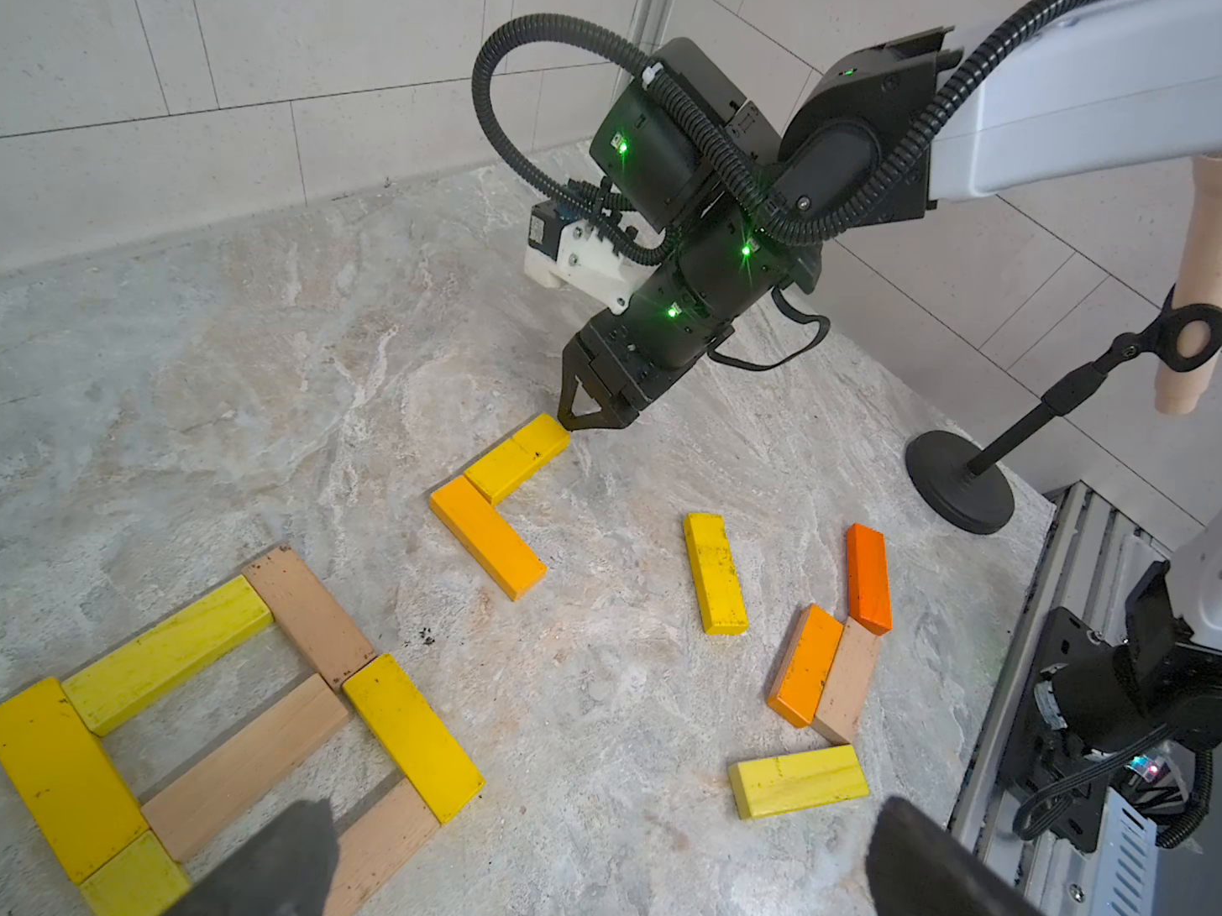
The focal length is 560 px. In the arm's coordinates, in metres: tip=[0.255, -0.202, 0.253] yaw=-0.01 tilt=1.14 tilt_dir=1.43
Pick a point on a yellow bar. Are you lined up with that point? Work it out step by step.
Yellow bar: pixel (49, 754)
Going straight down, the gripper lands at: (470, 908)
Error right in the picture ≈ -0.199 m
Error up in the picture ≈ 0.052 m
Picture right, in the arm's axes = (cos(yaw), sin(yaw)) = (cos(-0.01), sin(-0.01)) = (1.000, -0.010)
Picture up, in the arm's axes = (-sin(yaw), cos(yaw)) = (0.010, 1.000)
Move = error right × picture right + error up × picture up = -0.199 × (1.000, -0.010) + 0.052 × (0.010, 1.000) = (-0.198, 0.054) m
New position = tip + move = (0.255, -0.202) + (-0.198, 0.054) = (0.057, -0.148) m
Length of the move = √((-0.198)² + 0.054²) = 0.205 m
Lined up (within 0.02 m)? 0.205 ≥ 0.02, so no
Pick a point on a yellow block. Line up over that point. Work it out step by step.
Yellow block: pixel (117, 688)
Going straight down, the gripper lands at: (470, 908)
Error right in the picture ≈ -0.186 m
Error up in the picture ≈ 0.082 m
Picture right, in the arm's axes = (cos(yaw), sin(yaw)) = (cos(-0.01), sin(-0.01)) = (1.000, -0.010)
Picture up, in the arm's axes = (-sin(yaw), cos(yaw)) = (0.010, 1.000)
Move = error right × picture right + error up × picture up = -0.186 × (1.000, -0.010) + 0.082 × (0.010, 1.000) = (-0.185, 0.084) m
New position = tip + move = (0.255, -0.202) + (-0.185, 0.084) = (0.070, -0.118) m
Length of the move = √((-0.185)² + 0.084²) = 0.203 m
Already lined up (within 0.02 m)? 0.203 ≥ 0.02, so no
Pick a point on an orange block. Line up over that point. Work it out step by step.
Orange block: pixel (811, 649)
Going straight down, the gripper lands at: (470, 908)
Error right in the picture ≈ 0.222 m
Error up in the picture ≈ 0.146 m
Picture right, in the arm's axes = (cos(yaw), sin(yaw)) = (cos(-0.01), sin(-0.01)) = (1.000, -0.010)
Picture up, in the arm's axes = (-sin(yaw), cos(yaw)) = (0.010, 1.000)
Move = error right × picture right + error up × picture up = 0.222 × (1.000, -0.010) + 0.146 × (0.010, 1.000) = (0.223, 0.144) m
New position = tip + move = (0.255, -0.202) + (0.223, 0.144) = (0.478, -0.058) m
Length of the move = √(0.223² + 0.144²) = 0.265 m
Already lined up (within 0.02 m)? 0.265 ≥ 0.02, so no
